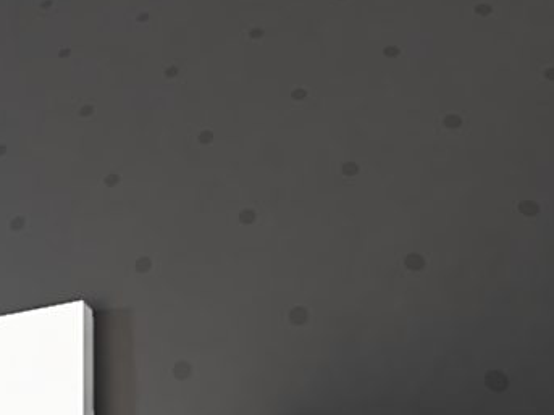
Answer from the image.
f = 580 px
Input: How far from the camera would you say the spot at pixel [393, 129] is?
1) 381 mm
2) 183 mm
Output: 2) 183 mm
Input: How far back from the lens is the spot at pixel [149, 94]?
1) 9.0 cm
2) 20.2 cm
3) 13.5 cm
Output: 2) 20.2 cm
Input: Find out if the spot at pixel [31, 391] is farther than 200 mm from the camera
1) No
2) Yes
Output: 1) No
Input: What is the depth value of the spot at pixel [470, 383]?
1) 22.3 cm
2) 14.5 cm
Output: 2) 14.5 cm
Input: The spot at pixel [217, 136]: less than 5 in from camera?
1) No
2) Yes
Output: 1) No
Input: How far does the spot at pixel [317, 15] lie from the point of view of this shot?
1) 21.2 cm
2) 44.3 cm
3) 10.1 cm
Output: 1) 21.2 cm
